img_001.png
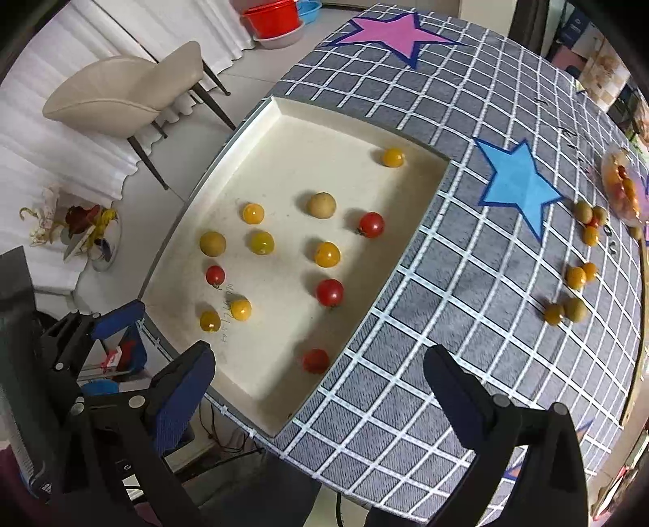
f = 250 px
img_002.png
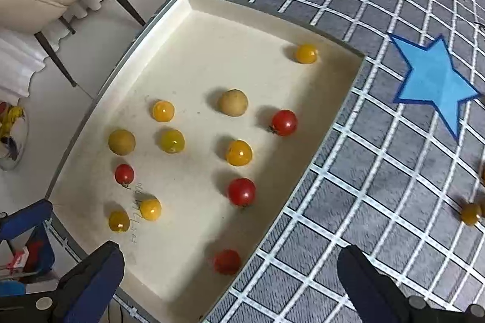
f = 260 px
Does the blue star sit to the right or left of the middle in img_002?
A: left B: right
B
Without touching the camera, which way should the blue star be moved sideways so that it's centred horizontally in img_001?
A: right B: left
B
